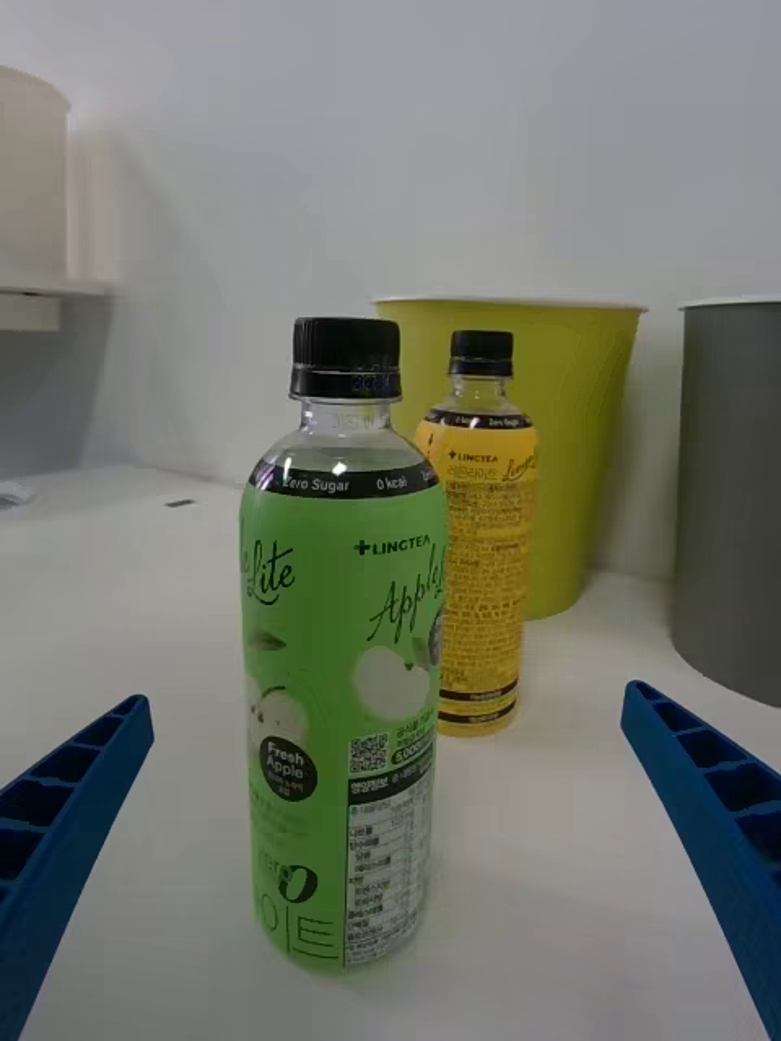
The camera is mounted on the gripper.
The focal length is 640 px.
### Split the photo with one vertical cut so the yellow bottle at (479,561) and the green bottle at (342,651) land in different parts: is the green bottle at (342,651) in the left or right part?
left

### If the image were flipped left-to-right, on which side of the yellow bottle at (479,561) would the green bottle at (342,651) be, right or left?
right

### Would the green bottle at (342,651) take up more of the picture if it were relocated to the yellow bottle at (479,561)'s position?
no

